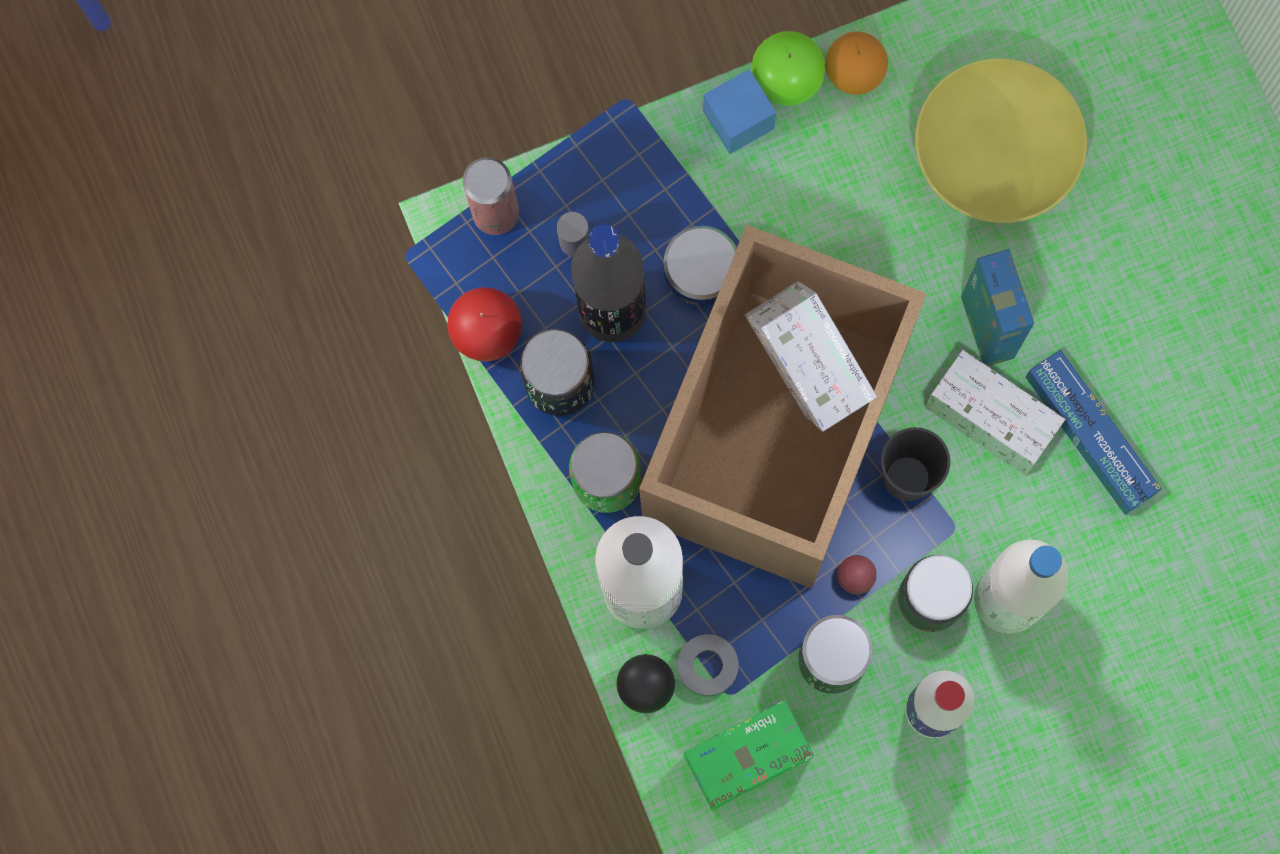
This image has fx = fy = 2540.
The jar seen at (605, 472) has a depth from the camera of 2.72 meters.
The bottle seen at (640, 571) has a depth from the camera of 2.52 meters.
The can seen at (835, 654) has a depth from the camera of 2.67 meters.
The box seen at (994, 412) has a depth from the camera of 2.75 meters.
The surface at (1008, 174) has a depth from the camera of 2.87 meters.
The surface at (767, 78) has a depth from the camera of 2.84 meters.
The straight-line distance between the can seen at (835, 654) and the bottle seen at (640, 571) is 0.27 meters.
